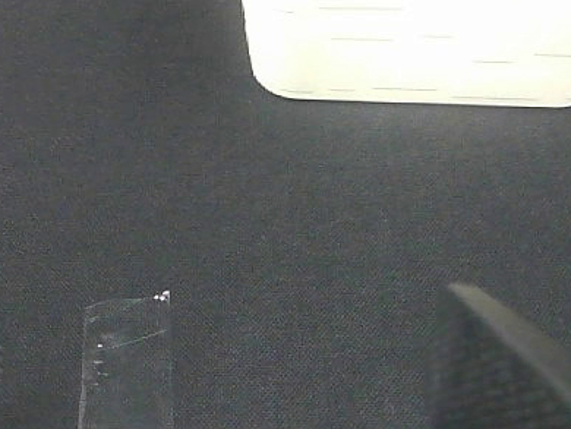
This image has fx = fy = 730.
Which one is less deep in the scene, the spot at pixel column 147, row 57 or the spot at pixel column 463, row 234?
=> the spot at pixel column 463, row 234
Is the spot at pixel column 59, row 122 at a shallower depth than the spot at pixel column 378, row 353? True or false?
=> false
What's the camera's distance to the spot at pixel column 520, row 53 (mm)?
=> 418 mm
